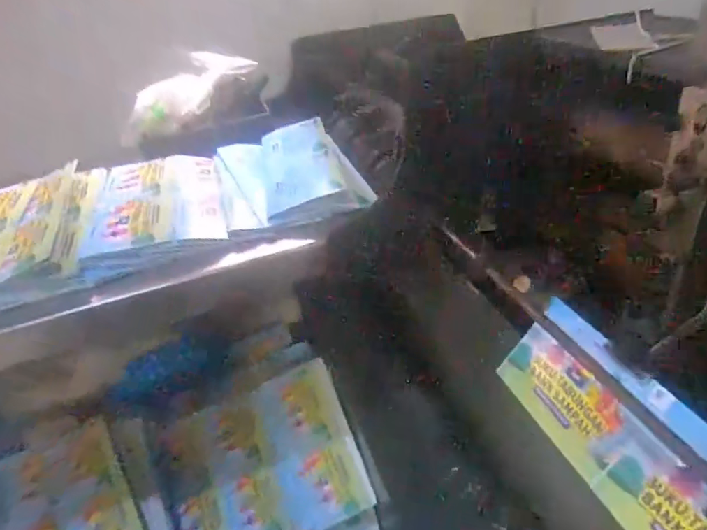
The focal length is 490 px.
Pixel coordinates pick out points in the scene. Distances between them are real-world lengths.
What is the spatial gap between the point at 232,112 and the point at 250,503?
2.402ft

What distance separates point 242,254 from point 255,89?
493 mm

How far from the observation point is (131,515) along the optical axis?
2.762ft

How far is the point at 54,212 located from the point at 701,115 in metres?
0.699

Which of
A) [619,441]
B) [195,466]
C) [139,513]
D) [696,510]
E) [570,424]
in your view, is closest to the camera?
[696,510]

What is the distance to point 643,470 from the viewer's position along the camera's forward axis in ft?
1.342

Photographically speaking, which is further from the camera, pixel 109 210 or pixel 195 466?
pixel 195 466

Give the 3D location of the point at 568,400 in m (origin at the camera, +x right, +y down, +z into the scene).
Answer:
(0.210, 0.133, 0.482)

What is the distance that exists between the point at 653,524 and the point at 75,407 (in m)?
0.893

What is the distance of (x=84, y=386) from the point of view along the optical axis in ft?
2.848

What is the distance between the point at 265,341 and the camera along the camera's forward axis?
108.9 cm

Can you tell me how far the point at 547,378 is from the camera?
51.0 centimetres

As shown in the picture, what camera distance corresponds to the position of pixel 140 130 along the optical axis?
0.865 metres

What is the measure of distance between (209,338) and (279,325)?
15.6 cm

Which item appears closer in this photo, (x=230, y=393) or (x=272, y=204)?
(x=272, y=204)

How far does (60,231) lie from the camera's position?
601 millimetres

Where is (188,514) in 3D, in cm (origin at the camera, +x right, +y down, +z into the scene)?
(-30.6, 46.2, 90.0)

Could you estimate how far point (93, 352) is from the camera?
2.764ft

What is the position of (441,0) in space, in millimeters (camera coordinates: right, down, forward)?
(226, -678, 1270)

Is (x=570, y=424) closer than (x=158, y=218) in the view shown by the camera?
Yes

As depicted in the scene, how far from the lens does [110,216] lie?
64.2cm

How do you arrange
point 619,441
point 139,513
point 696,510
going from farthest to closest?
point 139,513 → point 619,441 → point 696,510

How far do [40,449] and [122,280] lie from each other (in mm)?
658
